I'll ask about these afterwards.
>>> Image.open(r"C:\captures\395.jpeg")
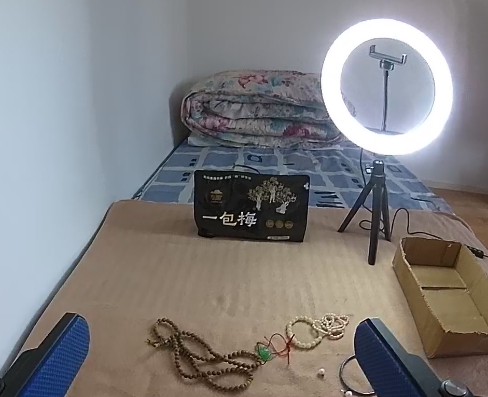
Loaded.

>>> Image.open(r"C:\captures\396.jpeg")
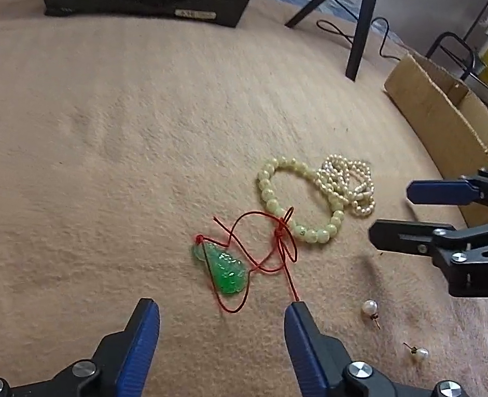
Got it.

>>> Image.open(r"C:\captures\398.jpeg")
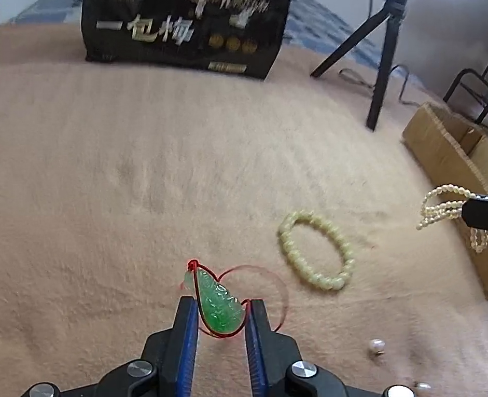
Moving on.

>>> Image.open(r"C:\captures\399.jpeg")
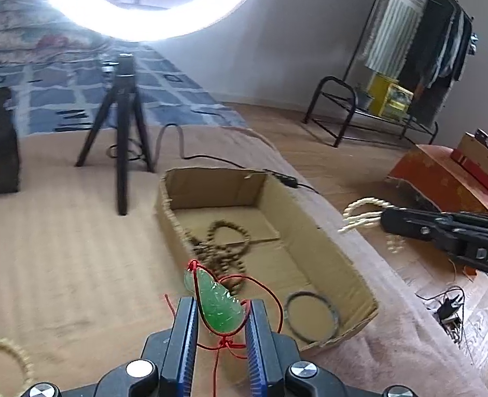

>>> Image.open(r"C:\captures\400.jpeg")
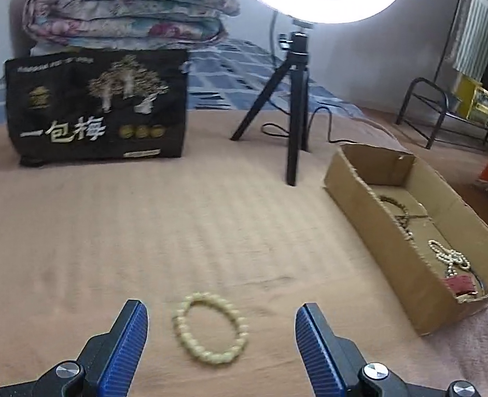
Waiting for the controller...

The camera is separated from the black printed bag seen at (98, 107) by 0.354 meters.
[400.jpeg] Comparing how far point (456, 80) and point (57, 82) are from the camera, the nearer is point (57, 82).
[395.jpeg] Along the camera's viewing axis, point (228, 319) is 0.463 meters out.
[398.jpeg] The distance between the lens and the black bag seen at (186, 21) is 0.321 meters.
